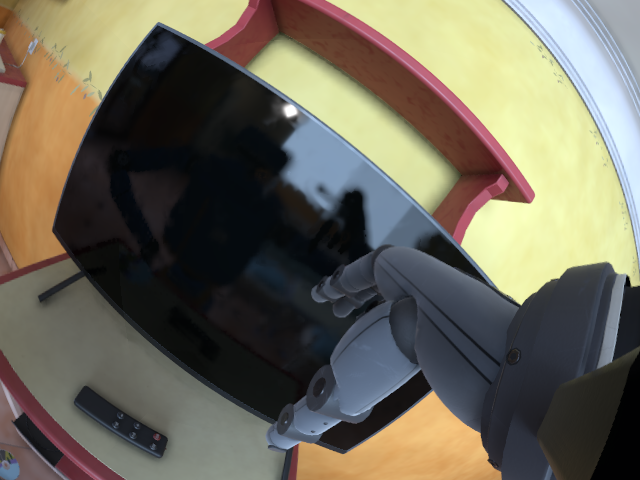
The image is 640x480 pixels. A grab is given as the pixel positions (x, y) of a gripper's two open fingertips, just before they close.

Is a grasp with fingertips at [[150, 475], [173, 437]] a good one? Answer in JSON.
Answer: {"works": false, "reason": "slips"}

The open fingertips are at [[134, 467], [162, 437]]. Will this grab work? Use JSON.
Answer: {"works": false, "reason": "off_balance"}

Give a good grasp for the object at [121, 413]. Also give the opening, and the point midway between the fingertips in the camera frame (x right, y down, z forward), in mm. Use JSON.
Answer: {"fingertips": [[112, 440], [127, 410]], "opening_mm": 66, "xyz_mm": [-304, 282, 231]}

